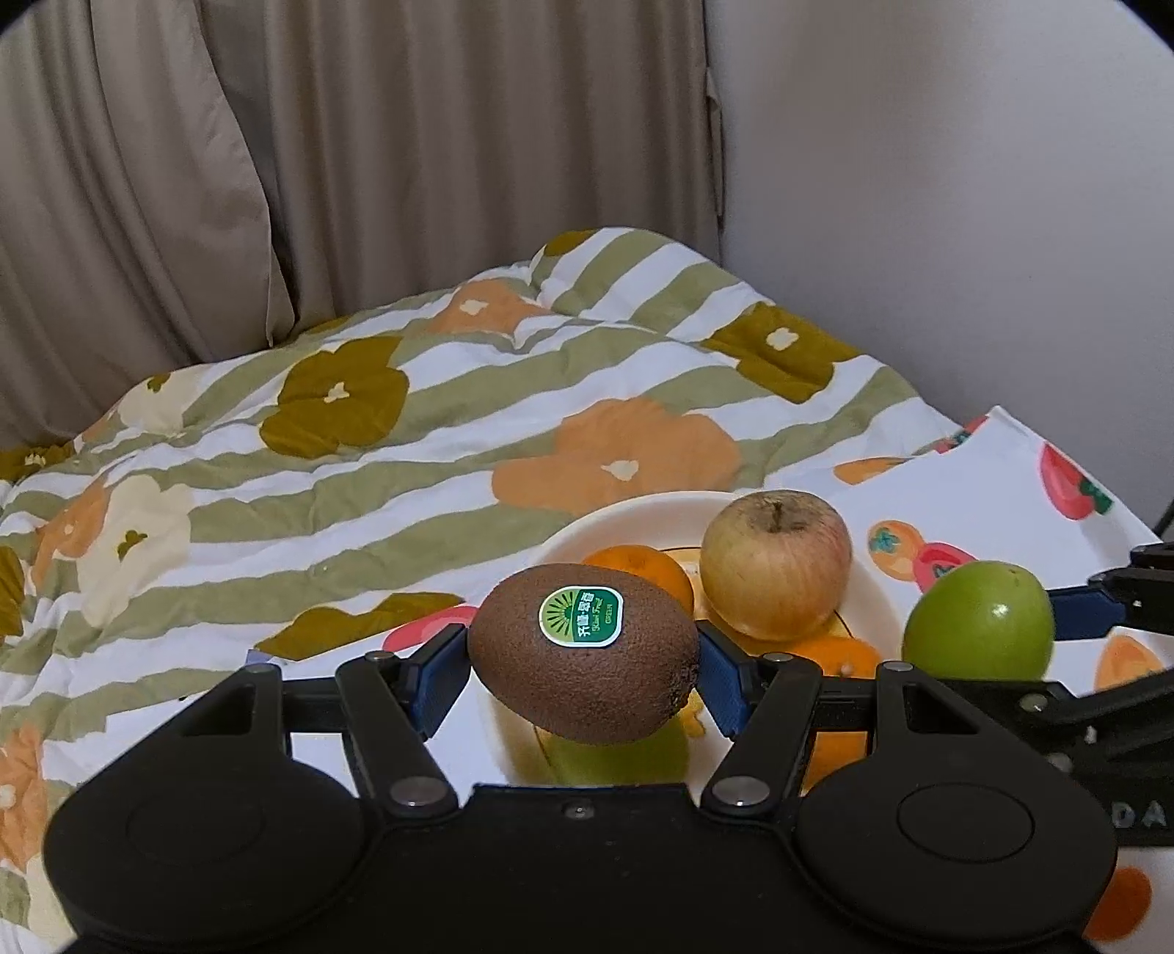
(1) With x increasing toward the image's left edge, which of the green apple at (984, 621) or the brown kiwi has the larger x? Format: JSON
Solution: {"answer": "the brown kiwi"}
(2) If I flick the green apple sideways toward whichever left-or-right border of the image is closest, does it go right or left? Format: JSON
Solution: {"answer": "right"}
